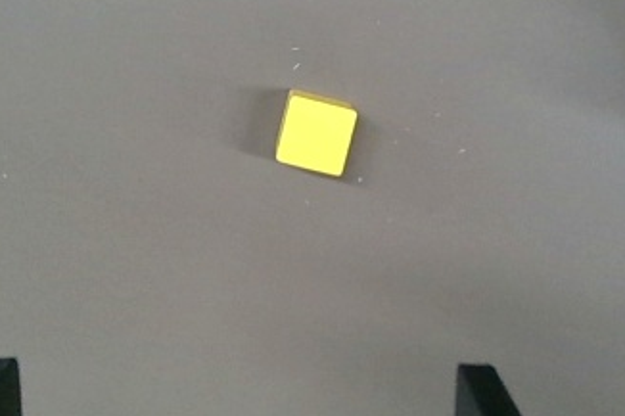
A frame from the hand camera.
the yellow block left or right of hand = Right
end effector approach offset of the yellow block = 372 mm
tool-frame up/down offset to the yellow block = Up by 9 mm
